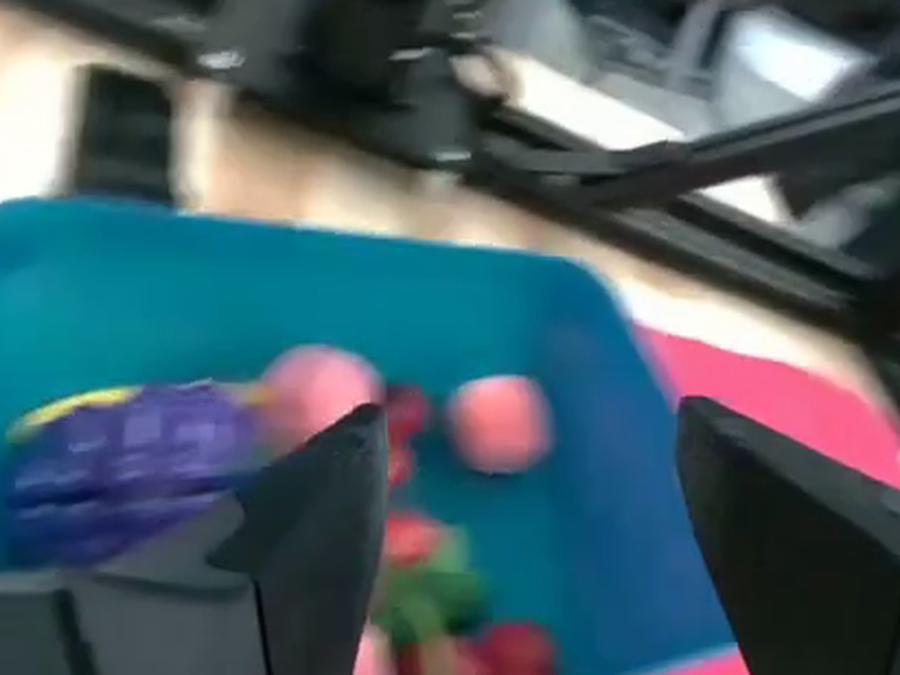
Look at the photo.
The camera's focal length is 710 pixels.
### Must the end effector translate rightward to align with the tub at pixel (305,279)? Answer yes or no.
No

### How far forward is the tub at pixel (305,279), measured from the fingertips along where the gripper points?
Around 9.1 cm forward.

